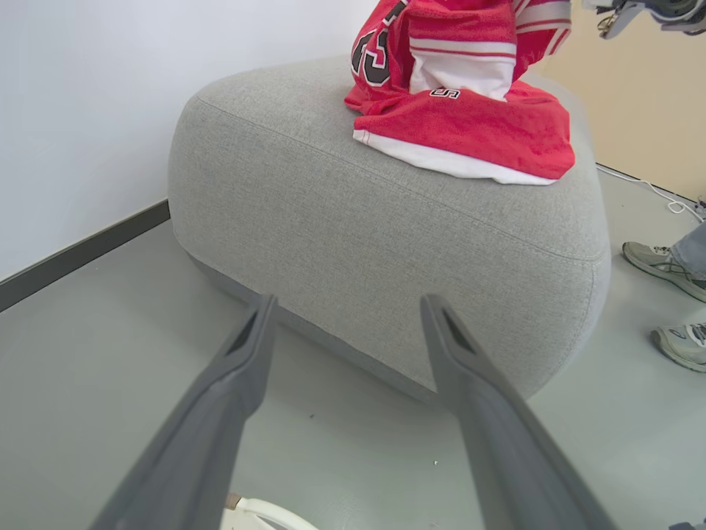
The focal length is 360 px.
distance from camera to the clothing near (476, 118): 0.32 metres
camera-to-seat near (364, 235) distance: 0.36 metres
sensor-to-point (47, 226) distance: 0.52 metres
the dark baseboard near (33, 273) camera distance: 0.53 metres
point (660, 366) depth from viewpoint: 0.71 metres
